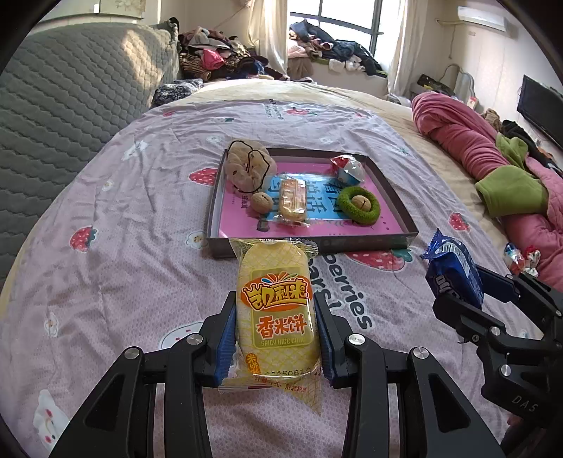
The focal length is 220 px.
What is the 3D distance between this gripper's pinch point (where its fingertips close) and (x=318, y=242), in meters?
0.153

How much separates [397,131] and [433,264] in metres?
0.846

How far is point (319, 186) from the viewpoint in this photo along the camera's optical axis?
1.237 feet

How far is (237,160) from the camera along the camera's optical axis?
34.3 centimetres

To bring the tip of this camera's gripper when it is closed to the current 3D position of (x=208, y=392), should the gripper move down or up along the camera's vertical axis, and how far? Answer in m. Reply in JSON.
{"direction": "down", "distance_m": 0.103}

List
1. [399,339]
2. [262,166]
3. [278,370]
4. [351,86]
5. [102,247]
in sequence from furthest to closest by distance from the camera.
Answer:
[351,86], [262,166], [102,247], [399,339], [278,370]

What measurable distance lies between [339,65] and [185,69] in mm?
1893

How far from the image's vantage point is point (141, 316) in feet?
0.637

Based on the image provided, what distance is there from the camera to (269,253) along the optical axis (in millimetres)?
120

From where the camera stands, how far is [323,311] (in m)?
0.101

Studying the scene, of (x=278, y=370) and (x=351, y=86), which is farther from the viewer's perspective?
(x=351, y=86)

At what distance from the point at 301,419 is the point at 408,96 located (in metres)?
3.509

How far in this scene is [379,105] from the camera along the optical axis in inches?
41.67

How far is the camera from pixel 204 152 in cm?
42.9

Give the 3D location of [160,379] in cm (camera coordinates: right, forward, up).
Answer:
(-4.4, 6.0, -5.1)

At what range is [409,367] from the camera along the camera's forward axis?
0.201 feet

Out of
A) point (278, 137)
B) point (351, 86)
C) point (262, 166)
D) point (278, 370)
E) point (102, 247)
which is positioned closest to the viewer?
point (278, 370)

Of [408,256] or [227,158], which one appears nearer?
[408,256]

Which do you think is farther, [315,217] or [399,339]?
[315,217]

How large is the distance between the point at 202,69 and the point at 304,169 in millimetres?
1479

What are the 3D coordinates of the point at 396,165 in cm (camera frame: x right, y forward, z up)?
(29.9, 46.8, 19.3)

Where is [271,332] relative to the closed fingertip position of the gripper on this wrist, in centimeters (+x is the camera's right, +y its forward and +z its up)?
(-0.3, -3.6, -0.7)

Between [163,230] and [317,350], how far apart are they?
275mm

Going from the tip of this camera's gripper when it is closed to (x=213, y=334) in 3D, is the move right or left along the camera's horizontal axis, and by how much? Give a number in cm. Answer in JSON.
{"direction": "left", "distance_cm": 2.7}

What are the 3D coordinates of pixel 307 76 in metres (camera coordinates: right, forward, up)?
(0.345, 2.043, 1.982)

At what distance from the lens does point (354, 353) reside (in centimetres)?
7.1

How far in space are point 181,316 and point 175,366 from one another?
0.541ft
